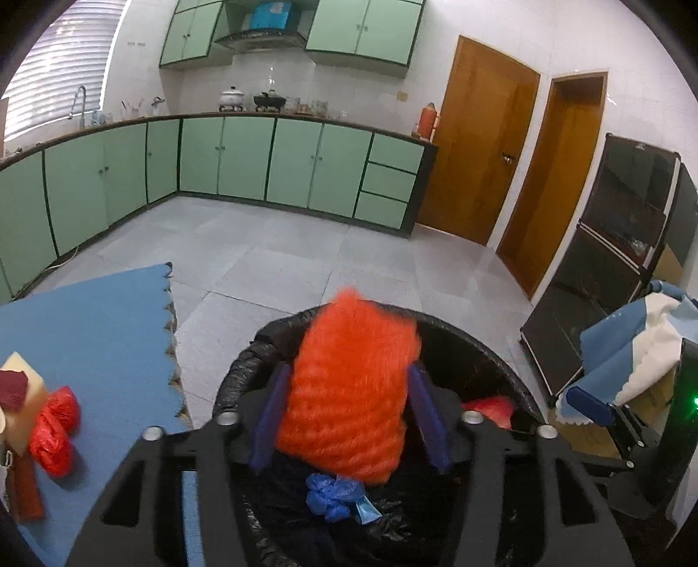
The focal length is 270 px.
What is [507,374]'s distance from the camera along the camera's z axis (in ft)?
0.908

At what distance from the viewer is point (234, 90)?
1619 mm

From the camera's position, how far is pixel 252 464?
62mm

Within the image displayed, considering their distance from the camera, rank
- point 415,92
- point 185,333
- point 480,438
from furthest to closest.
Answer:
point 415,92 → point 185,333 → point 480,438

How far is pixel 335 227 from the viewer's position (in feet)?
6.233

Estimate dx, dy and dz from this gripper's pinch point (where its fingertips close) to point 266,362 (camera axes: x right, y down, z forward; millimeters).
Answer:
(-75, 26, 103)

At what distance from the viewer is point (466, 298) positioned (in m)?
1.476

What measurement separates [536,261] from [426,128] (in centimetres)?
136.1

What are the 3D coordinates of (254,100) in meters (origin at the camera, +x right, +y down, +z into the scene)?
(-0.766, -1.591, 1.643)

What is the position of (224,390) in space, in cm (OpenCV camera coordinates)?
(-10.6, 8.0, 20.0)

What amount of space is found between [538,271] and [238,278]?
208.6 cm

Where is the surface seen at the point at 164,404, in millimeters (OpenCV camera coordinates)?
(-163, 95, 180)

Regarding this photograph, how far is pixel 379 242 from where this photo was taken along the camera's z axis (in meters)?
1.841

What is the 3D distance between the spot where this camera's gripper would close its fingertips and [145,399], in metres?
0.197

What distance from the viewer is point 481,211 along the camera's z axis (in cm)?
224.5

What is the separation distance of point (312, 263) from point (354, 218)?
0.721m

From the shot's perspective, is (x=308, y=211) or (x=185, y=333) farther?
(x=308, y=211)

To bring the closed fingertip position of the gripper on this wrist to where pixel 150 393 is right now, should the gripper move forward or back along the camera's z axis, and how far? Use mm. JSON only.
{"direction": "forward", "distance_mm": 52}

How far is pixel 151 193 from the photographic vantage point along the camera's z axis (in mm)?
1600

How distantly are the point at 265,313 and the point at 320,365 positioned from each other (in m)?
0.982

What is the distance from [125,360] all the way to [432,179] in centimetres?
246.2

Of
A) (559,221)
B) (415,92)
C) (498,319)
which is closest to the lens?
(498,319)

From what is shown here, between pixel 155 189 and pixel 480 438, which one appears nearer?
pixel 480 438

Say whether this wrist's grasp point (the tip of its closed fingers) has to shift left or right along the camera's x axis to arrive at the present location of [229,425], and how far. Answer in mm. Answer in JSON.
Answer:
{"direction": "left", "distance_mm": 38}

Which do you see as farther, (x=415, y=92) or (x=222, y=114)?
(x=415, y=92)

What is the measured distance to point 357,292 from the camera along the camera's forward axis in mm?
1301

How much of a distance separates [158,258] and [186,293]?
1.307 feet
